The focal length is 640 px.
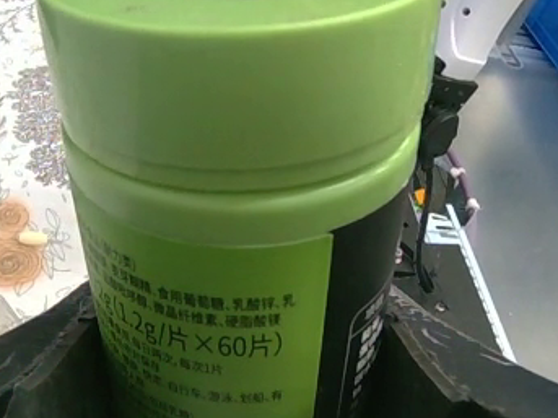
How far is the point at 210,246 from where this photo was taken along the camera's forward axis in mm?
73

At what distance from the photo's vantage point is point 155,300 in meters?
0.081

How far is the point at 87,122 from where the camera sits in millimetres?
70

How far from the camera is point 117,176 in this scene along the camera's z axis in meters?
0.072

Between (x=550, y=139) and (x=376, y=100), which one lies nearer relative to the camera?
(x=376, y=100)

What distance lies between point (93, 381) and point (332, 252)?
0.052 m

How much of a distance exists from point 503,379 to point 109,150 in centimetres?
5.7

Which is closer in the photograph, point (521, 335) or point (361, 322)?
point (361, 322)

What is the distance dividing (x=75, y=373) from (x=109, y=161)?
41 millimetres

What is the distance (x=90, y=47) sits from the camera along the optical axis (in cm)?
6.3

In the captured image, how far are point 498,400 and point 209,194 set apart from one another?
40 mm

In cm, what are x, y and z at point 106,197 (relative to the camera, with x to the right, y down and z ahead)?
(-2.1, -0.1, 7.5)

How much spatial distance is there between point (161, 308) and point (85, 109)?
0.091ft

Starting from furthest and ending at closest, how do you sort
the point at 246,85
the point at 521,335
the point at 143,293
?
the point at 521,335 > the point at 143,293 > the point at 246,85

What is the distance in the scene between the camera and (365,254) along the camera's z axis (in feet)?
0.272

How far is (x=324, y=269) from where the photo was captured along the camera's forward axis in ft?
0.259

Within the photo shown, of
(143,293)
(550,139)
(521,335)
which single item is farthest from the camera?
(550,139)

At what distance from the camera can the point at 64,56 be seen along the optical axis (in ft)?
0.219

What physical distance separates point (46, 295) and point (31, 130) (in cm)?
16.4

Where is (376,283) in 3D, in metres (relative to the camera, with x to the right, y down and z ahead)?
(0.014, 0.010, 0.090)

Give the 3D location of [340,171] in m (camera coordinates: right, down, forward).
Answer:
(0.007, -0.004, 0.071)

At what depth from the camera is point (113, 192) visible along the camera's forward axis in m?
0.073

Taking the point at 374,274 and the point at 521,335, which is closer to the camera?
the point at 374,274
